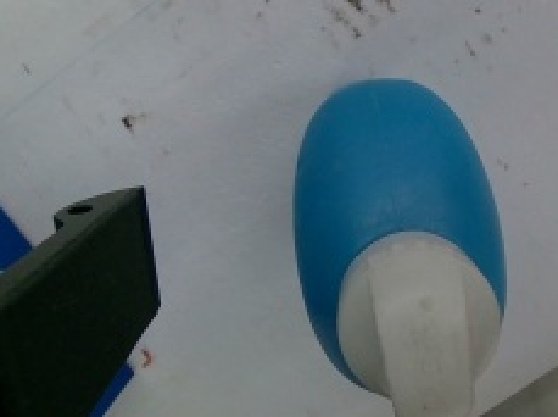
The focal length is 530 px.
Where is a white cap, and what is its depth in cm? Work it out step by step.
Position in the image: (420, 313)
Edges: (355, 260), (474, 379)
Apparent size = sqrt((474 - 355)^2 + (379 - 260)^2) = 168 px
Actual size ≈ 3.3 cm
Depth = focal length * actual size / apparent size = 530 * 3.3 / 168 = 10.4 cm
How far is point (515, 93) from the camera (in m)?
0.28
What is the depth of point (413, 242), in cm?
10.6
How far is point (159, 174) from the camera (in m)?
0.28
